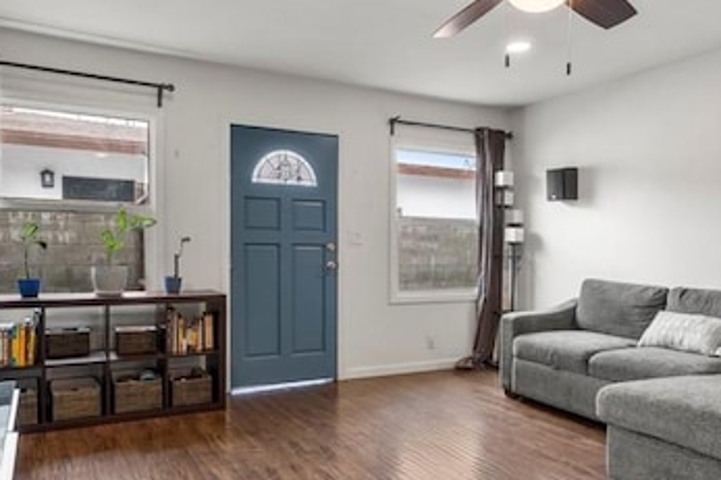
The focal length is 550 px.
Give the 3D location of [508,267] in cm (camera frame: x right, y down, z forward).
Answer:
(143, 26, 556)

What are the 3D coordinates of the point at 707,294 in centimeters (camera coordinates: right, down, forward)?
(231, 36, 389)

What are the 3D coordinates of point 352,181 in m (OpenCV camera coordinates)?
(-0.09, -0.51, 4.85)

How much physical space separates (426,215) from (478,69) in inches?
57.6

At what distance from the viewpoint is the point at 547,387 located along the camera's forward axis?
3995mm

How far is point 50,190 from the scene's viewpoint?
3586 millimetres

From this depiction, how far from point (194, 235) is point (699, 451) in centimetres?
328

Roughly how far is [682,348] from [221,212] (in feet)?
10.7

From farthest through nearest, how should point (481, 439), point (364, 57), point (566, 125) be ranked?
1. point (566, 125)
2. point (364, 57)
3. point (481, 439)

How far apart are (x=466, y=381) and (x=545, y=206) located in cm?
183

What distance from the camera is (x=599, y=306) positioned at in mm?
4425

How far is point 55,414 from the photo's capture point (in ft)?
10.8

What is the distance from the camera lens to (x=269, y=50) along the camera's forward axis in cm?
390

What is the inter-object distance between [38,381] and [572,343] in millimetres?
3575

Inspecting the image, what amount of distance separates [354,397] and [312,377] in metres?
0.54

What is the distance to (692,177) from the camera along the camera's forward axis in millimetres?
4233

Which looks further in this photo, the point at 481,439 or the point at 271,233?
the point at 271,233

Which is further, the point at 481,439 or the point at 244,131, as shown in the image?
the point at 244,131

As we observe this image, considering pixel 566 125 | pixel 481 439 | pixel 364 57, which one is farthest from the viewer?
pixel 566 125

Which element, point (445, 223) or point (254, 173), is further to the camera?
point (445, 223)

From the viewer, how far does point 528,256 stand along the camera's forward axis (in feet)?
18.2

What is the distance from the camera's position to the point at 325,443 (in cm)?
323

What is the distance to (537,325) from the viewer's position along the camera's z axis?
14.7 ft
